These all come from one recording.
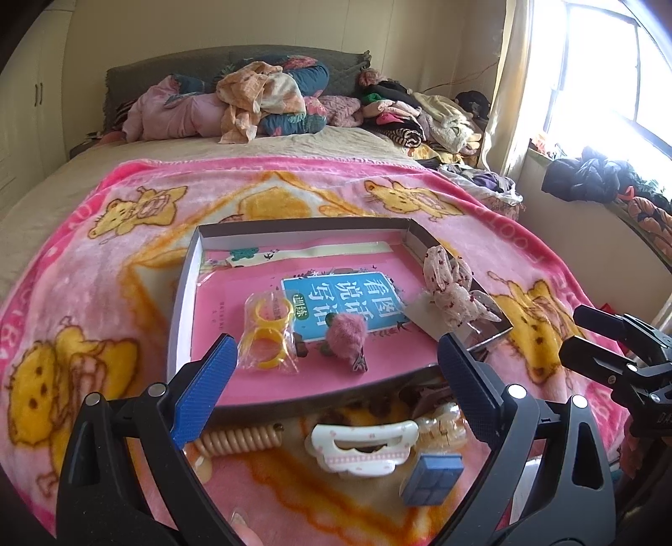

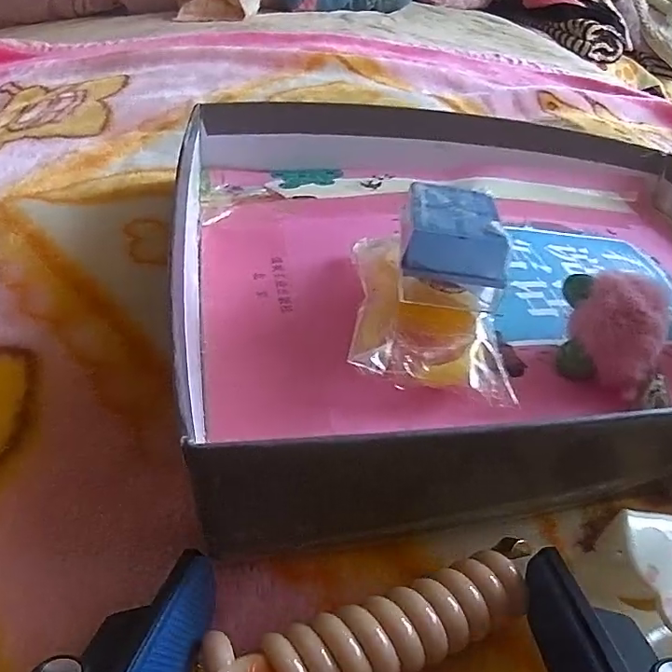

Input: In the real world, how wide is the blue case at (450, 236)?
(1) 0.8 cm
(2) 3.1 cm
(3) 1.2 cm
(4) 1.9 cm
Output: (2) 3.1 cm
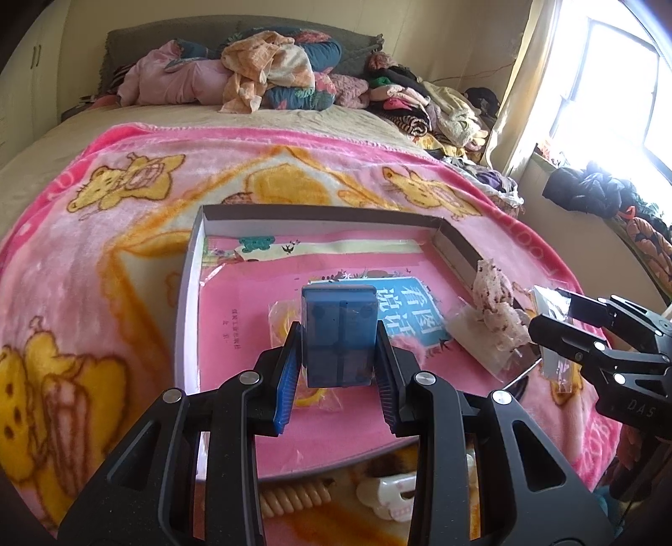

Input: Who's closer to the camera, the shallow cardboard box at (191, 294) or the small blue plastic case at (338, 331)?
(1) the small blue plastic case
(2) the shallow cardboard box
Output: (1) the small blue plastic case
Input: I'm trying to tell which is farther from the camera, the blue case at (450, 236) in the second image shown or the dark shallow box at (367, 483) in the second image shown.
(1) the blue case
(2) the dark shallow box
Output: (1) the blue case
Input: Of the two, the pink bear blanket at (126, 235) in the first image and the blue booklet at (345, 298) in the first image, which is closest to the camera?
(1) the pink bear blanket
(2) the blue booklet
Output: (2) the blue booklet
